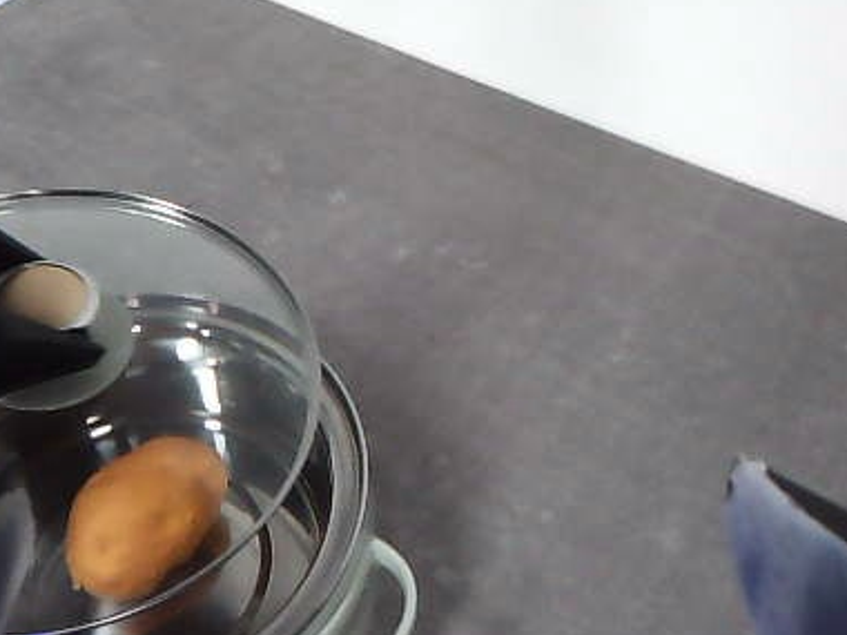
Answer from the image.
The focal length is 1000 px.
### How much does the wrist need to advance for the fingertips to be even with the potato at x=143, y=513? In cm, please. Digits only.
31.5

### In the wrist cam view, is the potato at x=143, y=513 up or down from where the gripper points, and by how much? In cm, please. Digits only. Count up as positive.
-21.6

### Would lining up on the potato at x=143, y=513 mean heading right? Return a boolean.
false

